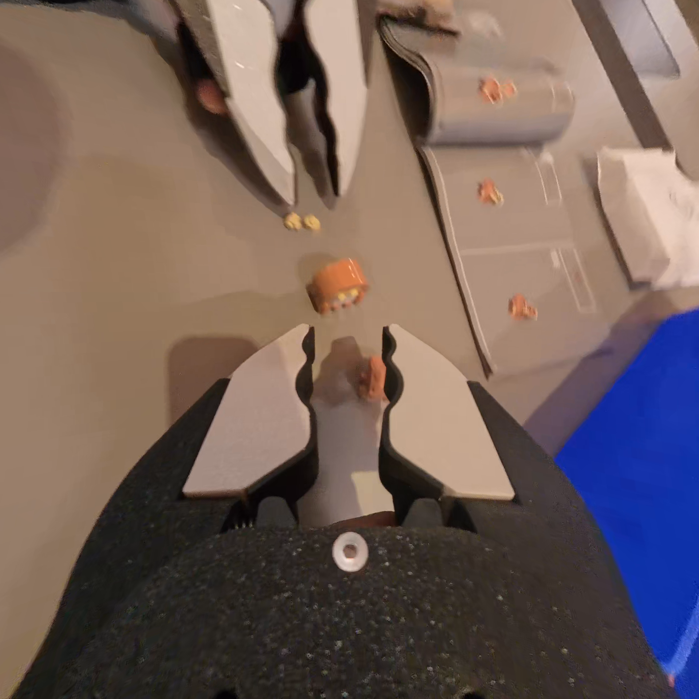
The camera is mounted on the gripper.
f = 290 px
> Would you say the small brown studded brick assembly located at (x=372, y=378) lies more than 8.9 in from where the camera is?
Nope.
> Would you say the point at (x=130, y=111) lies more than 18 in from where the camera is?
Nope.
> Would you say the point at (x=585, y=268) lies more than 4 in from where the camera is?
Yep.
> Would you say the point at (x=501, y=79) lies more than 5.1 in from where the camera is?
Yep.
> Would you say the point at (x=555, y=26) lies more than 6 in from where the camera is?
Yep.
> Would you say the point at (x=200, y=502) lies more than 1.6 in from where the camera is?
Yep.
